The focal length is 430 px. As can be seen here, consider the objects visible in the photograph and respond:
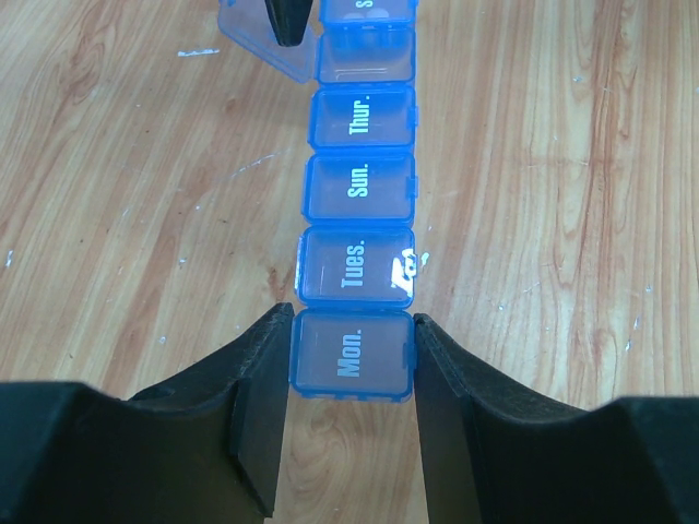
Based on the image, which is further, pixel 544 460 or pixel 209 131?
pixel 209 131

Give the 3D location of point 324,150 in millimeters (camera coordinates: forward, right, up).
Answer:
(152, -11, 41)

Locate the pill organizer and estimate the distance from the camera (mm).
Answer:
(360,186), 146 mm

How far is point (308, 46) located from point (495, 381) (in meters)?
0.147

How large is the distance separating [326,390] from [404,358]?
2.6 centimetres

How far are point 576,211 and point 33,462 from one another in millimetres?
213

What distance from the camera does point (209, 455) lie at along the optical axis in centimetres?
6.3

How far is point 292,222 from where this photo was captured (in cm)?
21.2

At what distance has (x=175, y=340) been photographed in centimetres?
20.0

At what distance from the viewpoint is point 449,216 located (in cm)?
20.4

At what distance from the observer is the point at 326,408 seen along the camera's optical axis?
18.3 cm

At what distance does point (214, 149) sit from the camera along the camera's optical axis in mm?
231

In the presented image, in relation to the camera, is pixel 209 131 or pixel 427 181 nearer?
pixel 427 181

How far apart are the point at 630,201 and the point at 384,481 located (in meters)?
0.167

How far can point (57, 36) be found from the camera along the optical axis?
271 mm

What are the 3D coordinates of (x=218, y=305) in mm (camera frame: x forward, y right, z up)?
(203, -65, -19)

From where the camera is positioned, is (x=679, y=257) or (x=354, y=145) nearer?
(x=354, y=145)

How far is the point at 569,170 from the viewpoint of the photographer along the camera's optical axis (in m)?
0.205
